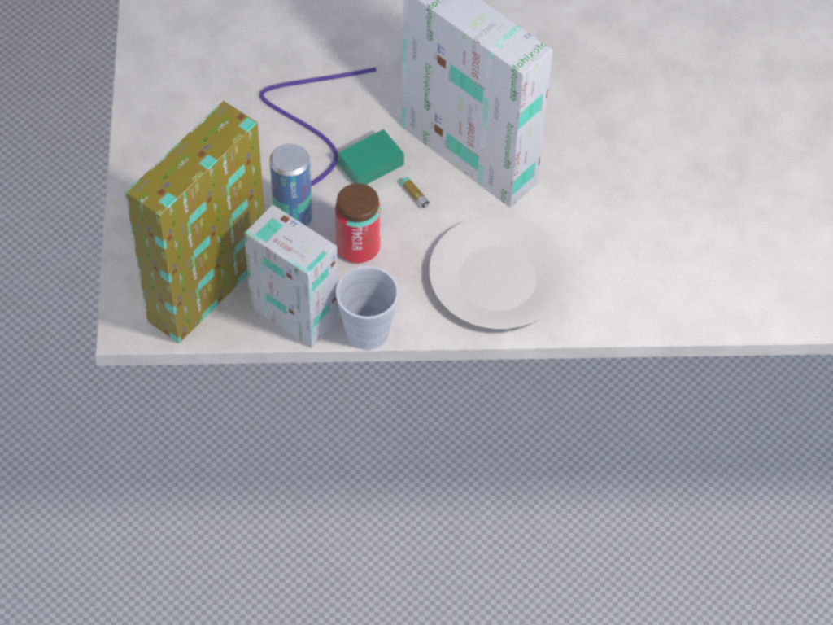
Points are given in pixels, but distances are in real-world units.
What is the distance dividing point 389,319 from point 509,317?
0.17m

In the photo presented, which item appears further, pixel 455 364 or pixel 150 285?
pixel 455 364

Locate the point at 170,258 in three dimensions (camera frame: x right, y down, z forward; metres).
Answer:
(-0.303, -0.067, 2.491)

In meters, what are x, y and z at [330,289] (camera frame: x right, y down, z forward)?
(-0.110, -0.030, 2.591)

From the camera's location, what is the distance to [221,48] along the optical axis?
9.586 ft

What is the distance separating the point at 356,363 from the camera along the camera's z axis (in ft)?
11.85

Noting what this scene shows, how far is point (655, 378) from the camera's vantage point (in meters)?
3.60

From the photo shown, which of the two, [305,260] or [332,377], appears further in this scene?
[332,377]

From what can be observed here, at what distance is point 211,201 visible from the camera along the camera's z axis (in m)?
2.50

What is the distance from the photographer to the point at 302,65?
290.7 cm

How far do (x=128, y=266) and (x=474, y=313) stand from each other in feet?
1.54

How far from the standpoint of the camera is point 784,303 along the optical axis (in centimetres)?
269.9

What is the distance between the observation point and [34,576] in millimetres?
3374

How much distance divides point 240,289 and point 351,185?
0.20m

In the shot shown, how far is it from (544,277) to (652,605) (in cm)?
87.8

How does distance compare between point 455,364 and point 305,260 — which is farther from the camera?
point 455,364

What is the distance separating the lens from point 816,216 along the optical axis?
2778 mm

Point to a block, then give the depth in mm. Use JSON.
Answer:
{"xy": [371, 158], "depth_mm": 2785}

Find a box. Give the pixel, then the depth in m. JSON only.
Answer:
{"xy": [292, 275], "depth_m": 2.533}
